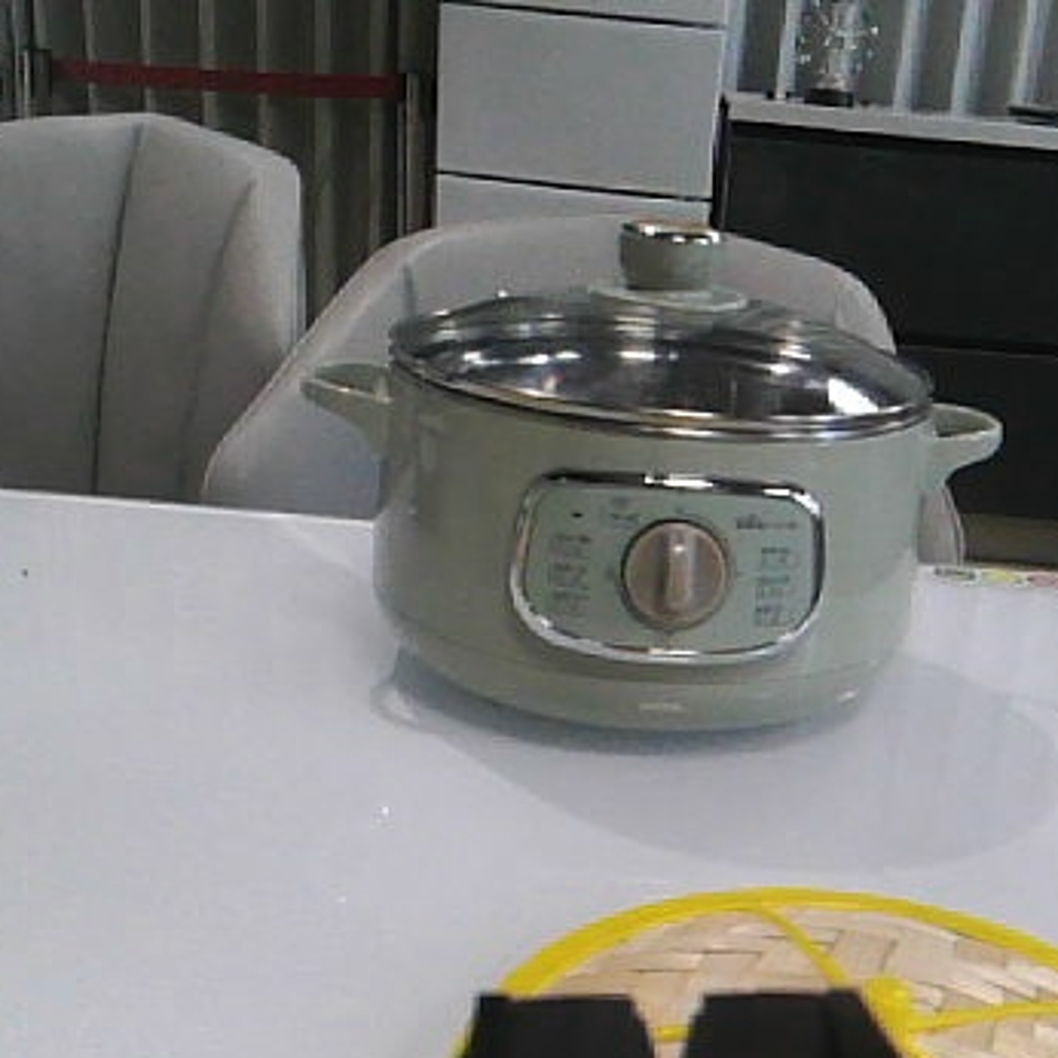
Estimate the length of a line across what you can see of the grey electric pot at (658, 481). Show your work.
Real size ≈ 25.0 cm
Edges: (392, 331), (885, 656)
Size in the image = √((885 − 392)² + (656 − 331)²) = 590 px
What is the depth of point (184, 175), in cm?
144.7
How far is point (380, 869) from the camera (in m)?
0.518
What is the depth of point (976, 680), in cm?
74.0
